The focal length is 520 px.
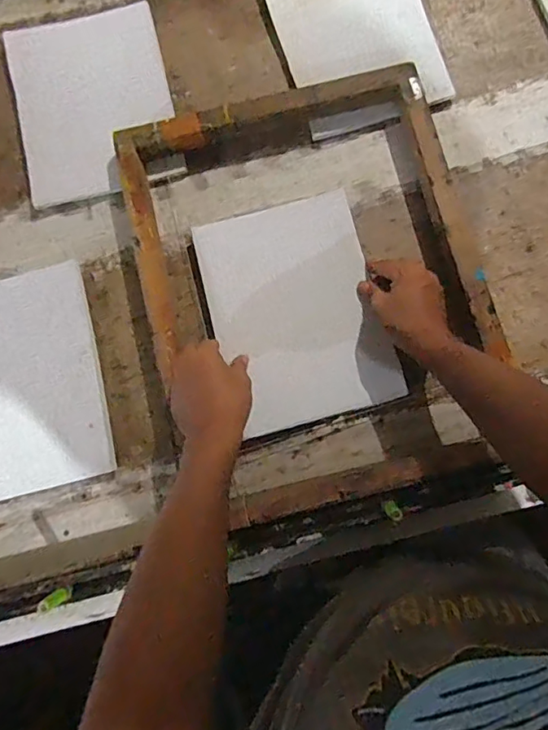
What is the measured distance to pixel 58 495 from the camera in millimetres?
656

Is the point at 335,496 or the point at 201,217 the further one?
the point at 201,217

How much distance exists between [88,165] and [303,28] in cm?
34.9

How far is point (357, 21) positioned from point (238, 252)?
368mm

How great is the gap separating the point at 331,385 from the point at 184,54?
0.508m

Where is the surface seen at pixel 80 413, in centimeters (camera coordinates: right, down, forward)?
(-23.6, 5.7, 65.1)

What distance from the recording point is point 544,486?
17.64 inches

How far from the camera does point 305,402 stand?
643 mm

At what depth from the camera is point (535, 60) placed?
0.656 metres

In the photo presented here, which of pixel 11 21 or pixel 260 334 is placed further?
pixel 11 21

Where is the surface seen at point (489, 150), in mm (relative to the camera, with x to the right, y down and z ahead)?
(288, -287, 657)

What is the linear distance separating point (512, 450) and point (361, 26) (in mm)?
579

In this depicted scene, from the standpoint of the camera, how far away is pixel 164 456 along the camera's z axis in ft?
2.152

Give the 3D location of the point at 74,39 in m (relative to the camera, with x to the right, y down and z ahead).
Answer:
(-0.282, -0.459, 0.691)

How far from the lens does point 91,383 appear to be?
0.653 metres

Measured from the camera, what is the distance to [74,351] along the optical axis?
0.653 metres

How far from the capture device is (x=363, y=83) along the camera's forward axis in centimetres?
62.4

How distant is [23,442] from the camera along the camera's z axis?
2.175 ft

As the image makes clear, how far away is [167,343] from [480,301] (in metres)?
0.373

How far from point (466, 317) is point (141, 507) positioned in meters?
0.447
